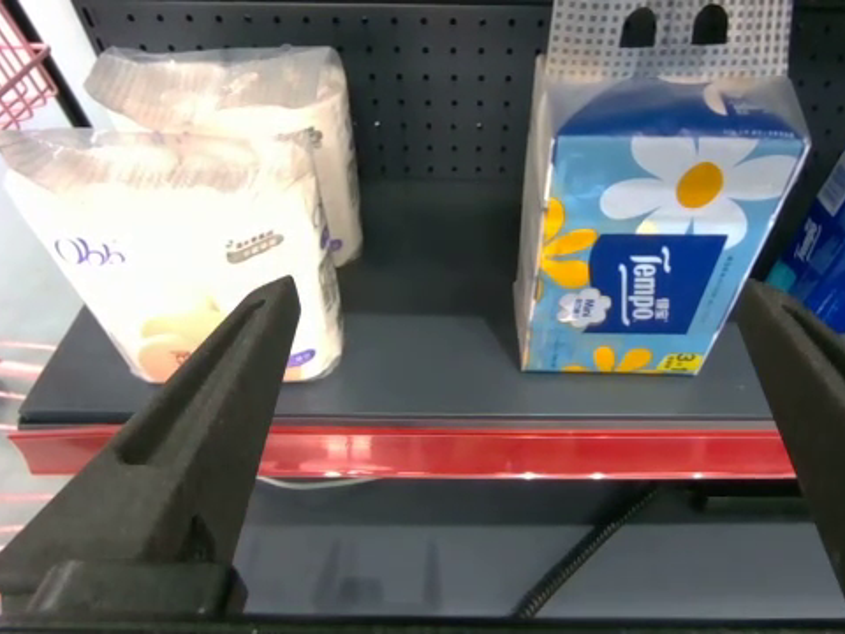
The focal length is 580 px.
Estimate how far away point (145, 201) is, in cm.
31.2
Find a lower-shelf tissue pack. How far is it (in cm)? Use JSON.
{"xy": [175, 219], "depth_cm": 31.3}
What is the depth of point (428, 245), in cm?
51.8
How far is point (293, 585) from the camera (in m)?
0.676
